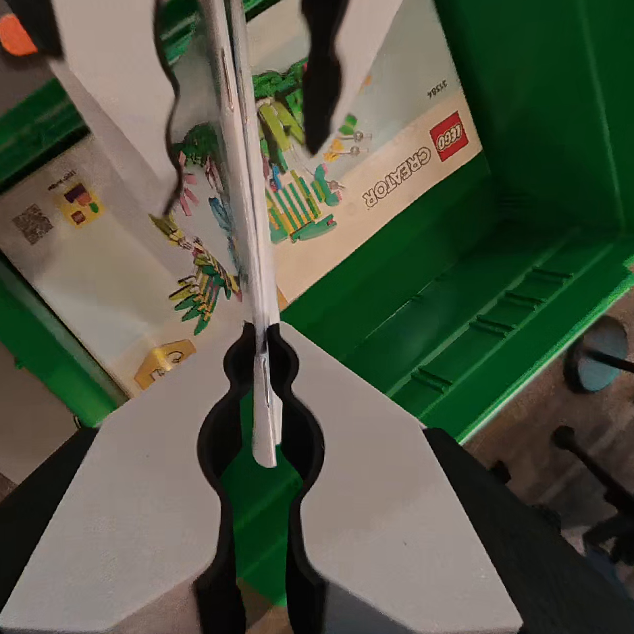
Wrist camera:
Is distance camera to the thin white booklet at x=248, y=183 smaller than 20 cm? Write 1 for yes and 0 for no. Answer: 1
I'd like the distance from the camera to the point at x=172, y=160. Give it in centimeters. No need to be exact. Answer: 14 cm from the camera.
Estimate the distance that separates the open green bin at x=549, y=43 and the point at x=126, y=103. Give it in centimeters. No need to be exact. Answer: It's about 25 cm.
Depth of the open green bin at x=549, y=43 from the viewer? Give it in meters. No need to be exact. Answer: The depth is 0.30 m.
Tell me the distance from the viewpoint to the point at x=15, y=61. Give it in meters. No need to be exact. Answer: The point at x=15, y=61 sits about 0.25 m away.
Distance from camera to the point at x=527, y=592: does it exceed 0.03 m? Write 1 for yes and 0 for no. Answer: 1
